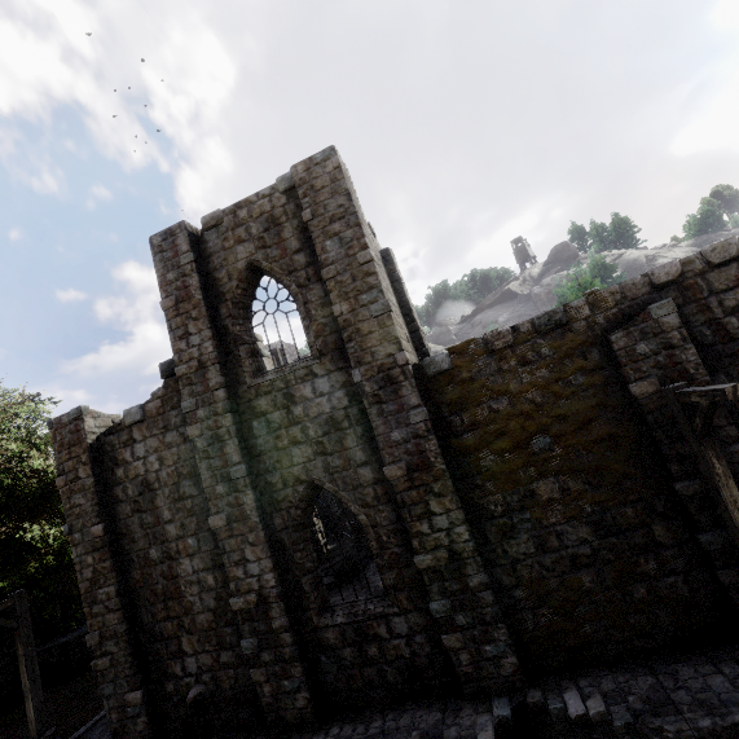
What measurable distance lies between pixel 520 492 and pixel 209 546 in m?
7.86

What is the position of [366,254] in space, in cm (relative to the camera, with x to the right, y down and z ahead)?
(-7, -278, 992)

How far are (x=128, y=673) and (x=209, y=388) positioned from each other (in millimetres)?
7734

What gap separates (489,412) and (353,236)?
528cm

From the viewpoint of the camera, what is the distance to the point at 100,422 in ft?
40.3

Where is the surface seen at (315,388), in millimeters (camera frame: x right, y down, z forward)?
(-1372, 473, 10336)

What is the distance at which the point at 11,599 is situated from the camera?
10.9 metres

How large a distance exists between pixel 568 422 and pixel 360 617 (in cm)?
639

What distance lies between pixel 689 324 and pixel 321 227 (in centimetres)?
830

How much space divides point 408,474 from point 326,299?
4.70 m

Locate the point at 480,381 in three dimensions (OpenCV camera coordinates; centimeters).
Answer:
(249, 25, 939)

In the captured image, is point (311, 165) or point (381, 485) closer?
point (381, 485)

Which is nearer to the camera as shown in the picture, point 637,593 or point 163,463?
point 637,593

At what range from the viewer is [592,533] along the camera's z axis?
8645 millimetres

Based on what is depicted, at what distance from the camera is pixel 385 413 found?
31.3 feet

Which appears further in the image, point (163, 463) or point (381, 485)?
point (163, 463)

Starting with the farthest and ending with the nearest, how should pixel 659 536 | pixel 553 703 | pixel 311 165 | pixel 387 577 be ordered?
pixel 311 165 > pixel 387 577 > pixel 659 536 > pixel 553 703

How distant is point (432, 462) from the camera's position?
920 centimetres

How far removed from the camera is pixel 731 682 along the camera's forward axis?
708 centimetres

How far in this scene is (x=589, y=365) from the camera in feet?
29.1

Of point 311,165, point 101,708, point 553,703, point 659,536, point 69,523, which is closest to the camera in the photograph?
point 553,703

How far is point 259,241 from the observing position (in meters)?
11.1

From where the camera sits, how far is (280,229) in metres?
11.0
